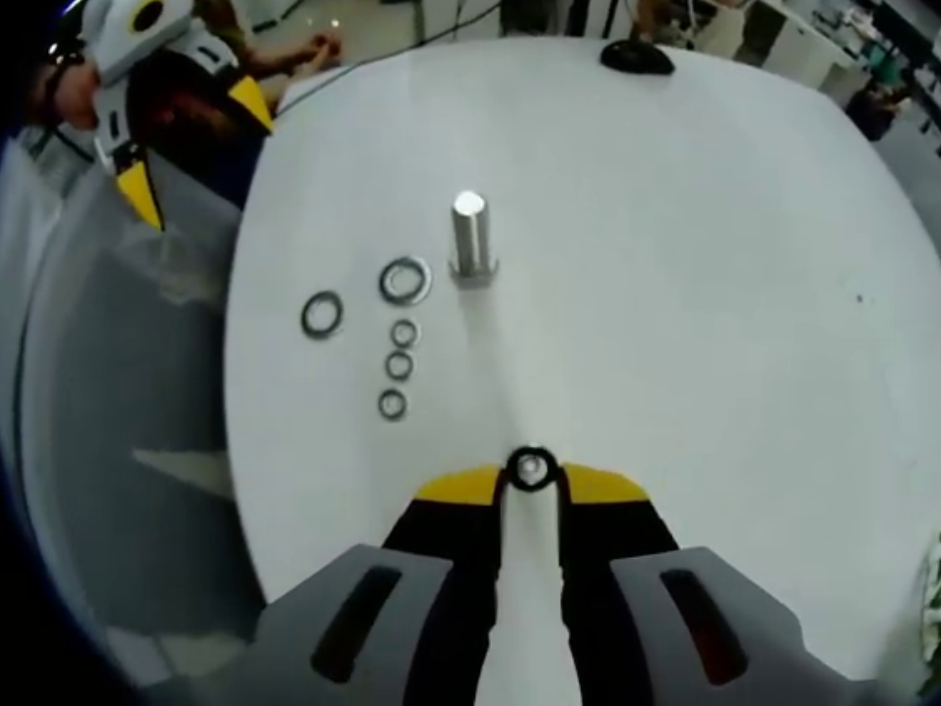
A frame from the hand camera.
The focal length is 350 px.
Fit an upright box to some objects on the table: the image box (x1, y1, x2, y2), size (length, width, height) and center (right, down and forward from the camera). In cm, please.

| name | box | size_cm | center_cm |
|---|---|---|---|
| silver metal bolt | [450, 190, 497, 287] | [2.3, 2.1, 6.8] | [0.0, -5.9, 19.7] |

